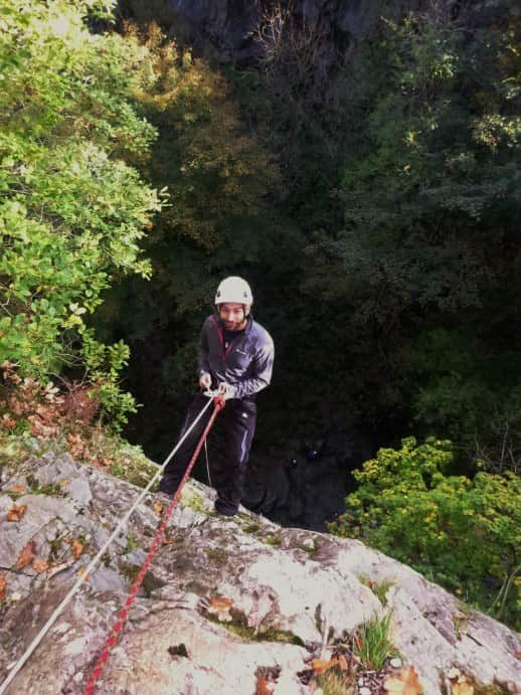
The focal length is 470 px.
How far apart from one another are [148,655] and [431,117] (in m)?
11.4

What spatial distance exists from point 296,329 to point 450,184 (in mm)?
5998

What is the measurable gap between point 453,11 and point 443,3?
1.26 feet

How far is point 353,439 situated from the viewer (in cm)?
1377

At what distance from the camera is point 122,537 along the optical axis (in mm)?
2977

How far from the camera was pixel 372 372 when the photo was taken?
1365cm

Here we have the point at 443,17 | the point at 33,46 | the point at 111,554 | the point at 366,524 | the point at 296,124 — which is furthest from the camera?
the point at 296,124

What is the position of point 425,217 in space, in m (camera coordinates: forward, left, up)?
(11.17, -3.96, 3.10)

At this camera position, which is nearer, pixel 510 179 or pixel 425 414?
pixel 510 179

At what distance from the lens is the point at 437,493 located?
19.9 ft

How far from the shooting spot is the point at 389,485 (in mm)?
7715

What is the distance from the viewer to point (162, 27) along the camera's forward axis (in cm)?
1756

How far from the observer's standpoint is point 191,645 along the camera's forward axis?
6.54 feet

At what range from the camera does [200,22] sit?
18500 mm

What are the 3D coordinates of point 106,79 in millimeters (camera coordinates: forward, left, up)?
(6574, 2174, 3766)

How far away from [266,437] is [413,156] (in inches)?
327

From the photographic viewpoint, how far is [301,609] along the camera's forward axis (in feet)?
7.79

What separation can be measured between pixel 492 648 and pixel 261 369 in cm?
225

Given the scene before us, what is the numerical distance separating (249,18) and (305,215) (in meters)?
8.96

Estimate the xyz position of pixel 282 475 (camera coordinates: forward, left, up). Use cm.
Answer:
(1328, -62, -363)

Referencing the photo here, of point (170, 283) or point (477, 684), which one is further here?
point (170, 283)

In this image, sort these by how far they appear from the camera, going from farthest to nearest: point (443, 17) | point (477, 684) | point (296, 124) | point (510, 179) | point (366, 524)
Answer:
point (296, 124) → point (443, 17) → point (510, 179) → point (366, 524) → point (477, 684)
